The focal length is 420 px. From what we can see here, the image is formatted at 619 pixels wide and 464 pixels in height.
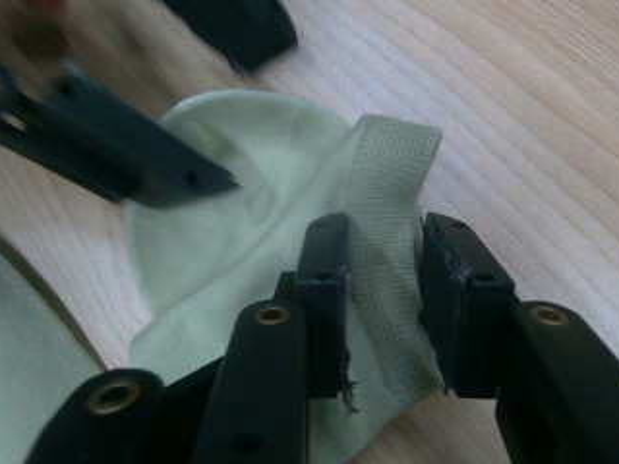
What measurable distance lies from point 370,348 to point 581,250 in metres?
0.069

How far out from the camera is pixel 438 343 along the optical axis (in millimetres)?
80

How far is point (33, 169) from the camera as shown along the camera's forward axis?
0.131 m

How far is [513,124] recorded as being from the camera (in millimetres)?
122

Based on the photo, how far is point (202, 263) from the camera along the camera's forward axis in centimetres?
10.2

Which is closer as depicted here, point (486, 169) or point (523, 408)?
point (523, 408)

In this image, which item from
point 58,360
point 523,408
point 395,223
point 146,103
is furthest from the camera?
point 146,103

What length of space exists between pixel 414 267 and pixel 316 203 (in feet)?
0.085

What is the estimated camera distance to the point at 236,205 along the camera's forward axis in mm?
109

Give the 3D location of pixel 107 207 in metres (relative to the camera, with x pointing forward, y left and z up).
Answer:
(0.126, 0.058, 0.007)

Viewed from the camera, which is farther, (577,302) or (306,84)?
(306,84)

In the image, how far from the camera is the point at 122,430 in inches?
2.02

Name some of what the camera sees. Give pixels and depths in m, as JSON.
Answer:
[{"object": "ribbed cuff", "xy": [389, 194], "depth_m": 0.087}]

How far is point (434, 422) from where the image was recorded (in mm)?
104

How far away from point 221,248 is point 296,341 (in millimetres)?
46

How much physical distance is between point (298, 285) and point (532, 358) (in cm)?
3.7

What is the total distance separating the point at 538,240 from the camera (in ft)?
0.370

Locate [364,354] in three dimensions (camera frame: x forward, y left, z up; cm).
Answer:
(8.9, -1.2, -2.6)
